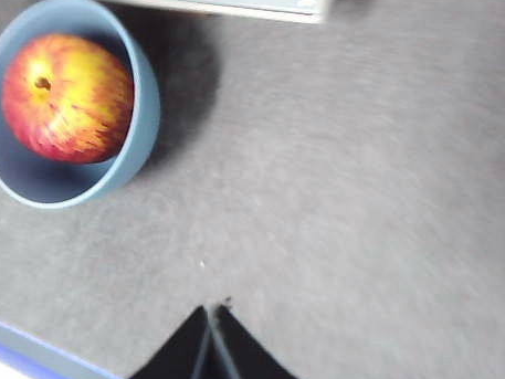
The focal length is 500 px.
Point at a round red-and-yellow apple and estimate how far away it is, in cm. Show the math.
Pixel: (67, 90)
Edges: (58, 160), (76, 37)
Size in pixels = sqrt((76 - 58)**2 + (160 - 37)**2) = 124 px
Actual size ~ 7.0 cm
Depth = focal length * actual size / size in pixels = 500 * 7.0 / 124 = 28.2 cm
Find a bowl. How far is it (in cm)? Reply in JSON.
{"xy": [43, 183], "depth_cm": 31.3}
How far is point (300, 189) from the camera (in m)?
0.280
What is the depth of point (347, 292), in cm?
26.8
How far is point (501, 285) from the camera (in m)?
0.237
